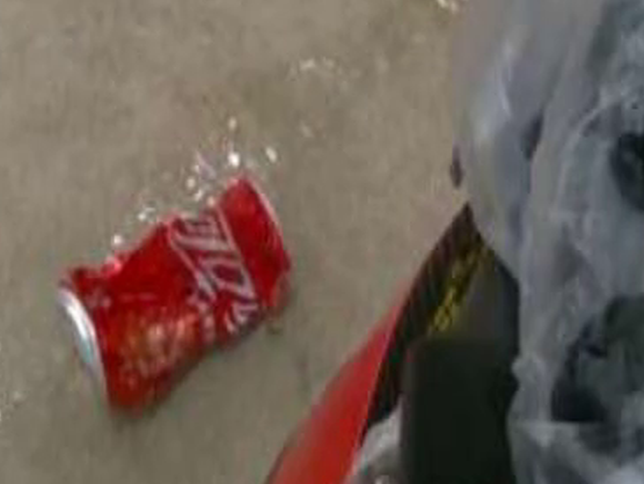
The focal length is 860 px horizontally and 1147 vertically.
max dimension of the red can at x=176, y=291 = 0.119 m
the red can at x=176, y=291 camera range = 0.484 m
